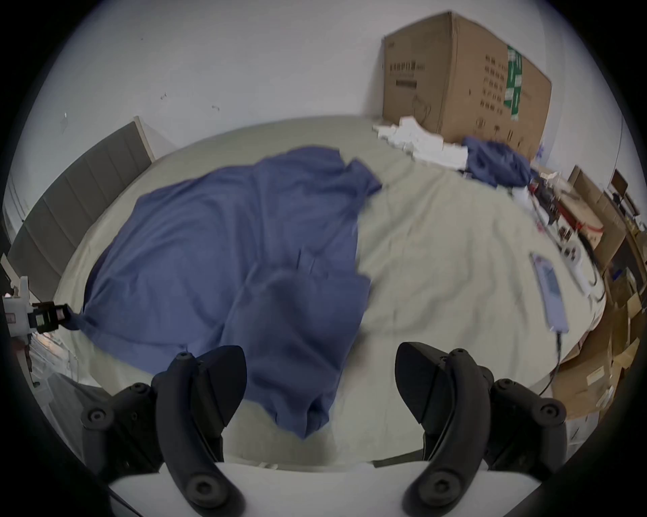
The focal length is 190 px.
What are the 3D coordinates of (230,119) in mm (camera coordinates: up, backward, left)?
(800, -821, 535)

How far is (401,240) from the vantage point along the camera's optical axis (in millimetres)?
237

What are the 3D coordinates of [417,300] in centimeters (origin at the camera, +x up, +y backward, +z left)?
(-4.3, -18.4, -9.9)

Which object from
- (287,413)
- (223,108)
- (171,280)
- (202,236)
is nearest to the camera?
(287,413)

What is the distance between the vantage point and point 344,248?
229 millimetres

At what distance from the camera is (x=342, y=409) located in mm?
126

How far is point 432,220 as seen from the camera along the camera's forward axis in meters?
0.260

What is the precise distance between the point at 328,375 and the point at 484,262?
24.9 cm

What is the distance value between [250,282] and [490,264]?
316 millimetres

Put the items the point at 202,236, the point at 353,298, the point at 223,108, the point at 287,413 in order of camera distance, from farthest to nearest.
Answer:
the point at 223,108, the point at 202,236, the point at 353,298, the point at 287,413

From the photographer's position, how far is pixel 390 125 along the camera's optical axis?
26.59 inches

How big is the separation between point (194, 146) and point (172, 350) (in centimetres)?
110.2

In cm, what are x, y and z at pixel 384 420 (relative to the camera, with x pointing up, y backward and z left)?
(-13.4, -11.6, -5.0)

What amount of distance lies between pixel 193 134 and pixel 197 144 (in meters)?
0.170

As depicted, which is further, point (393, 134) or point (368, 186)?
point (393, 134)

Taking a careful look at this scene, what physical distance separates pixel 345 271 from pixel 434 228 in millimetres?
157

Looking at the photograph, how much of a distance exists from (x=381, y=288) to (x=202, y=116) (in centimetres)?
129.7

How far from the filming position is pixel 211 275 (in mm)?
215

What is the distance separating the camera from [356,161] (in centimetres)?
29.5

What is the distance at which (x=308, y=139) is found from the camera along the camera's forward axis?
1.748ft

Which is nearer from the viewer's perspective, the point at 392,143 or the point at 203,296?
the point at 203,296

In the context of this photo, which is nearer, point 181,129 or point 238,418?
point 238,418

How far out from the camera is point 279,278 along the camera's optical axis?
7.52 inches
